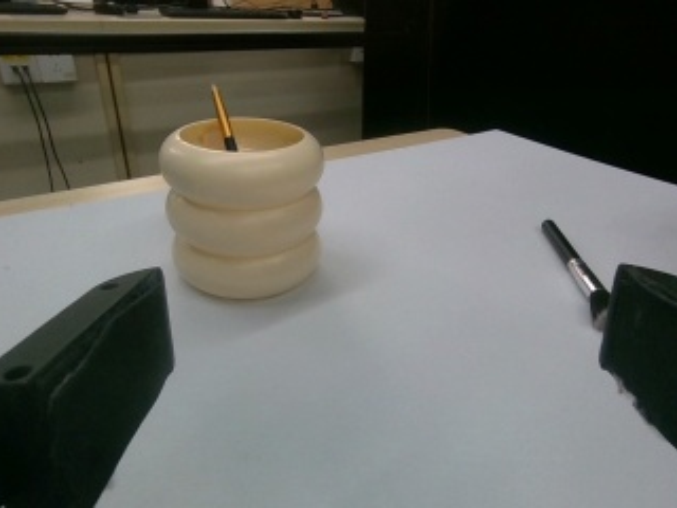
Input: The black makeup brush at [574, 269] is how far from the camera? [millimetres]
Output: approx. 347 millimetres
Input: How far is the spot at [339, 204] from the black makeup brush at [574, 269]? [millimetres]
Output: approx. 212 millimetres
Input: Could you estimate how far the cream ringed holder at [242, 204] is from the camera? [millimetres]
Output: approx. 264 millimetres
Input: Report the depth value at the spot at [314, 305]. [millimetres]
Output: approx. 303 millimetres
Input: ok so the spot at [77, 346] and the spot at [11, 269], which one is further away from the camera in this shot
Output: the spot at [11, 269]
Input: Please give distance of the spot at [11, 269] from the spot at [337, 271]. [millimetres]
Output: approx. 230 millimetres
